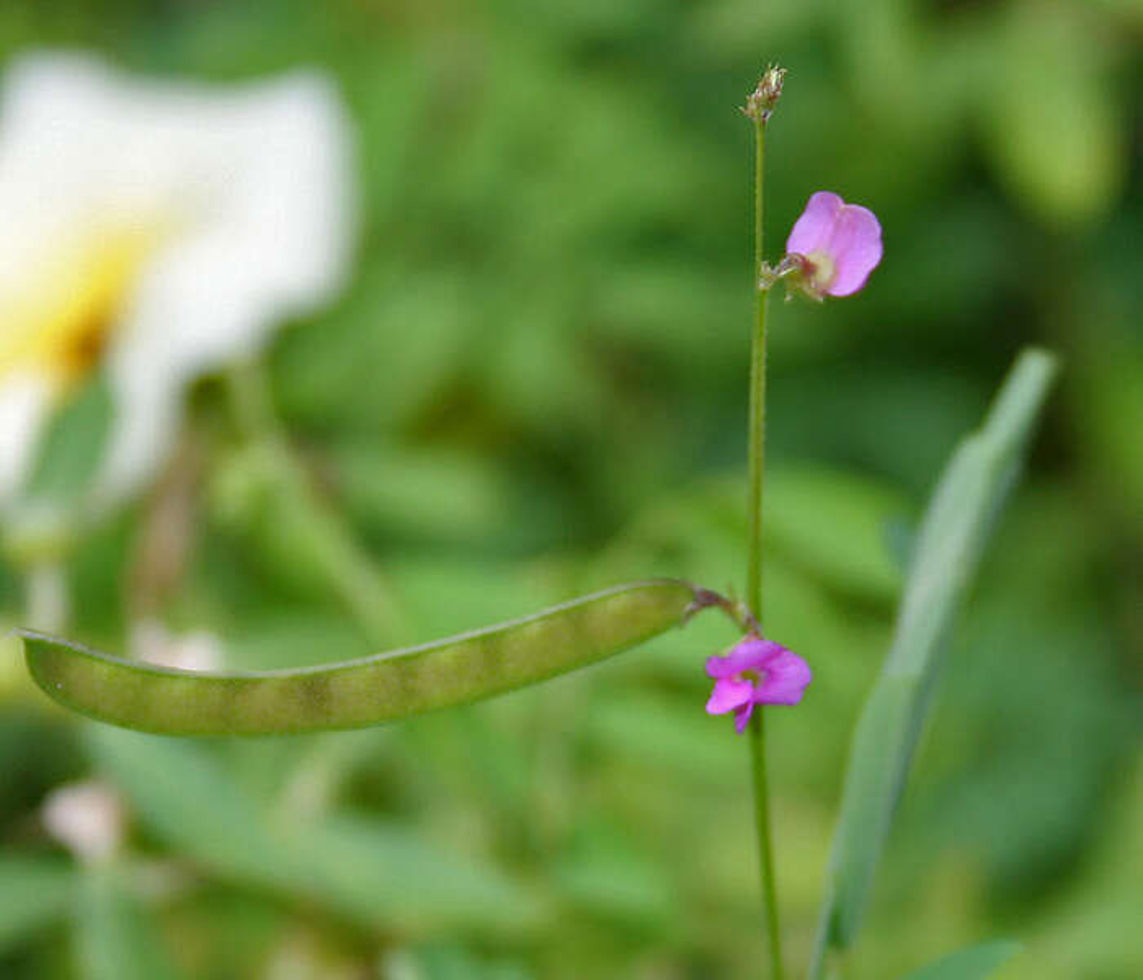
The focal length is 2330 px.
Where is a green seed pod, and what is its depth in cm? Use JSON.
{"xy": [360, 678], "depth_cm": 15.3}
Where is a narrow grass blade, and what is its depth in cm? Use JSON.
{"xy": [923, 641], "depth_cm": 17.2}
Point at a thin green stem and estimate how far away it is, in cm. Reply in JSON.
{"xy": [753, 590], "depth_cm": 16.1}
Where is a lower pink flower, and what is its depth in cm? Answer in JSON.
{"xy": [755, 678], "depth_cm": 15.6}
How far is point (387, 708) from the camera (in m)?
0.154
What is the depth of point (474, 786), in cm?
25.7
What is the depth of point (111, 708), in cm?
15.0
